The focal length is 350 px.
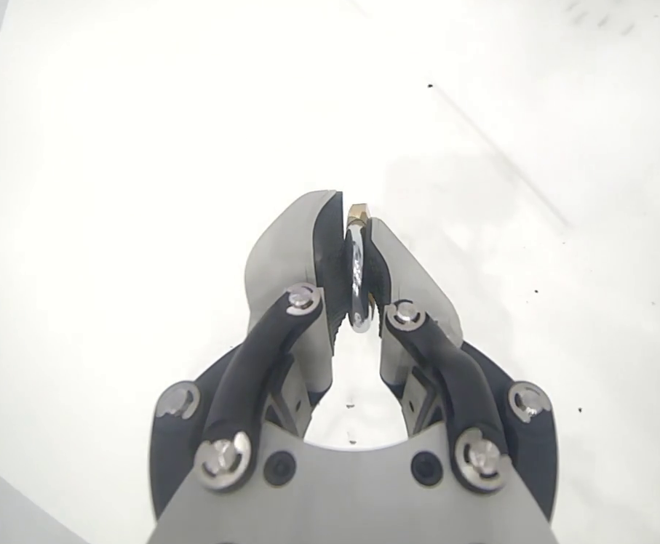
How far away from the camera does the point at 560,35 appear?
147mm

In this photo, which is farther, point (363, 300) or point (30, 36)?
point (30, 36)

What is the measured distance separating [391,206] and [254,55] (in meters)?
0.12

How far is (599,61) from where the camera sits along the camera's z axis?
0.476 ft

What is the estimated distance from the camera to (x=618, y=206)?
15.9 centimetres

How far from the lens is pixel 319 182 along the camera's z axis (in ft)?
0.65

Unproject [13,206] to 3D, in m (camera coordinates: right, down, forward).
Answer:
(-0.235, -0.047, 0.261)

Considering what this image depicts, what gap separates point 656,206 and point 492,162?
8.6cm

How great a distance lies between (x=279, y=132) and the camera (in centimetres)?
19.7

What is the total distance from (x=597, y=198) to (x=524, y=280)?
0.06 meters

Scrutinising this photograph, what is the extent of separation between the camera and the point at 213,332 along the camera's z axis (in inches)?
9.28

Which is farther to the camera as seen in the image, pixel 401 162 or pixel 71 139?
pixel 71 139

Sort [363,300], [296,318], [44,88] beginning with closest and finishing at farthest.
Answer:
1. [296,318]
2. [363,300]
3. [44,88]

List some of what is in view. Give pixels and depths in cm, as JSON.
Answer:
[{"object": "lock", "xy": [356, 280], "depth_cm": 10.4}]

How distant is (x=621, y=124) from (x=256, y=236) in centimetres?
20.6

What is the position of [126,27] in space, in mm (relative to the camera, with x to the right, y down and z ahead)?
(-131, -155, 209)

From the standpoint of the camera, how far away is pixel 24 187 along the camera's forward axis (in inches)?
10.02

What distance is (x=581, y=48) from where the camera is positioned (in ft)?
0.48
